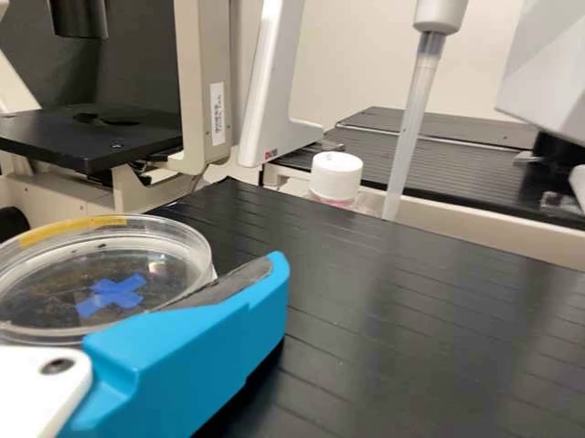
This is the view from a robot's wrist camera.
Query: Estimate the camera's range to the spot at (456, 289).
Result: 210mm
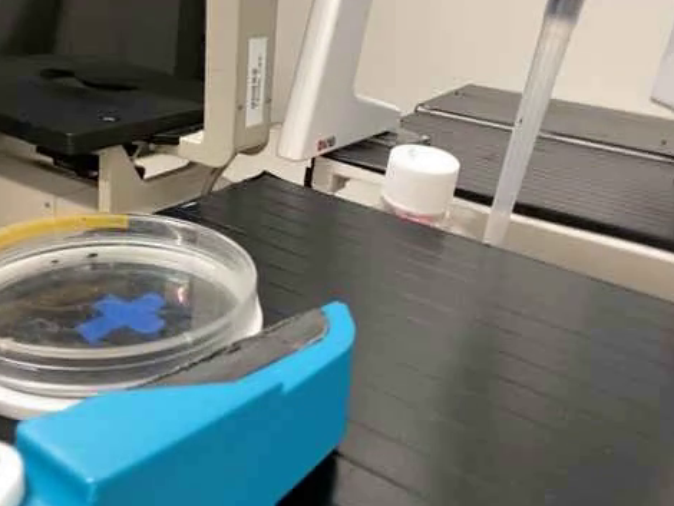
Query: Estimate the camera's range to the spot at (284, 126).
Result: 382mm
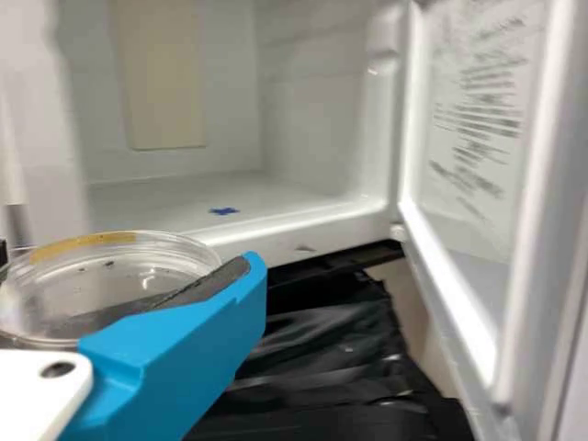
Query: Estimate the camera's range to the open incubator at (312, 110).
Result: 484mm
